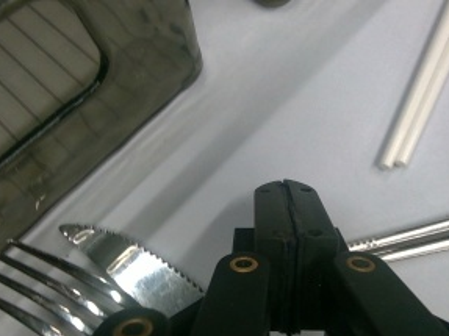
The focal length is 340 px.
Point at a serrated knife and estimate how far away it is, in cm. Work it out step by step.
Position in the image: (163, 289)
Edges: (116, 282), (142, 246)
Span in the image = sqrt((142 - 116)^2 + (282 - 246)^2) = 44 px
Actual span: about 1.3 cm
Distance from the camera = focal length * actual span / span in the image = 340 * 1.3 / 44 = 10.0 cm
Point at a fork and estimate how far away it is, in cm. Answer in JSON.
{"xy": [96, 299], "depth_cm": 10.6}
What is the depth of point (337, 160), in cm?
11.9
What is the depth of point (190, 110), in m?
0.127
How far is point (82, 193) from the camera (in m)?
0.118
